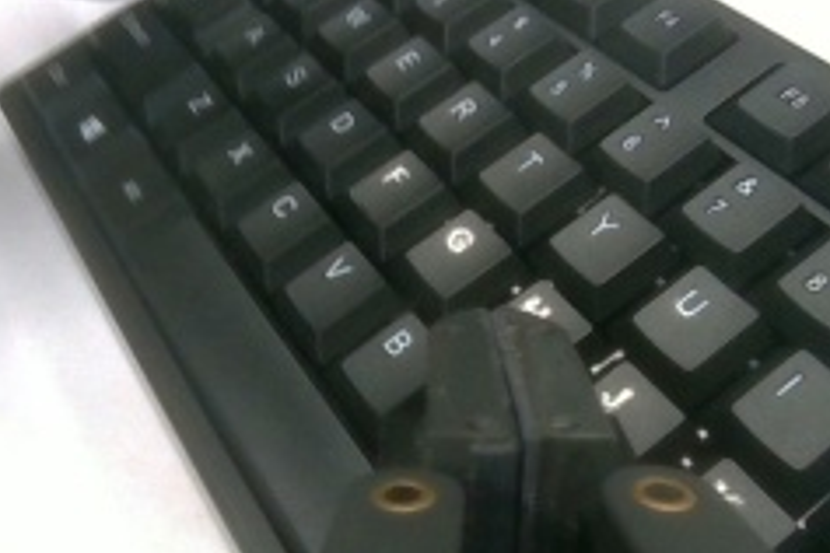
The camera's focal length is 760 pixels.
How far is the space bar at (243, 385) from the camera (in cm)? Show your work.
Real size ≈ 1.6 cm
Opposite edges: (209, 407), (292, 356)
Size in the image = sqrt((292 - 209)^2 + (407 - 356)^2) = 97 px
Distance from the camera = focal length * real size / size in the image = 760 * 1.6 / 97 = 12.5 cm
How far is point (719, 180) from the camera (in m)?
0.121
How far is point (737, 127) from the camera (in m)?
0.129
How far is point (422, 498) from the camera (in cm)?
6.8
